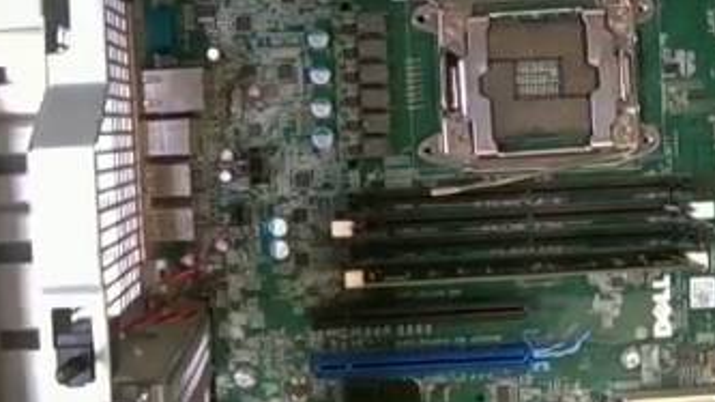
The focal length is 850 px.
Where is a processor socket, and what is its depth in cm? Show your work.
Pixel: (540, 61)
Edge pixels: (442, 83), (639, 74)
Apparent size = sqrt((639 - 442)**2 + (83 - 74)**2) = 197 px
True size ~ 8.2 cm
Distance = focal length * true size / apparent size = 850 * 8.2 / 197 = 35.4 cm
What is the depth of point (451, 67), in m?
0.352
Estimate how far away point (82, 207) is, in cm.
20.6
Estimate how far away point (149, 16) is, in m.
0.346
